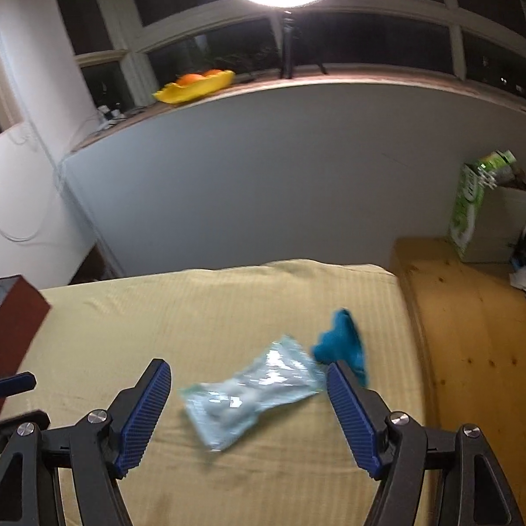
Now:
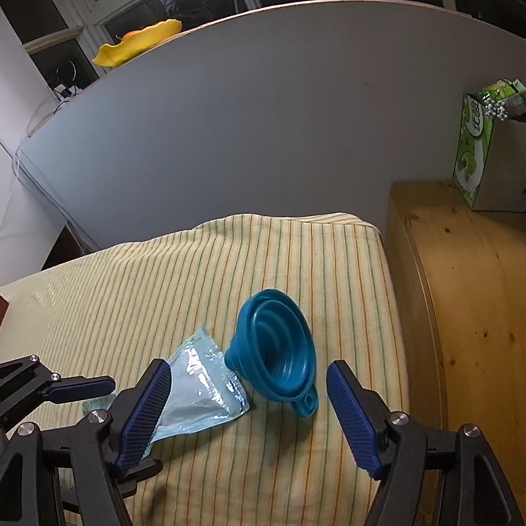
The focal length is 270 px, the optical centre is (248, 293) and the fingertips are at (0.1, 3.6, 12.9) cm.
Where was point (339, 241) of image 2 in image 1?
[373, 284]
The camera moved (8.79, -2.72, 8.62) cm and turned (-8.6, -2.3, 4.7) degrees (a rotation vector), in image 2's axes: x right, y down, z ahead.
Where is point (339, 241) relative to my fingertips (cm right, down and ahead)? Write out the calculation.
Match in image 1: (373, 284)
Lens distortion: too large to triangulate
Depth ≈ 20.5 cm
Right of the camera ≈ 7.3 cm
Down from the camera ≈ -4.2 cm
From the fingertips = (right, down, depth) - fingertips = (7.3, -4.2, 20.5) - (0.1, 3.6, 12.9) = (7.2, -7.8, 7.6) cm
If I closed now, would that point be between the fingertips? no
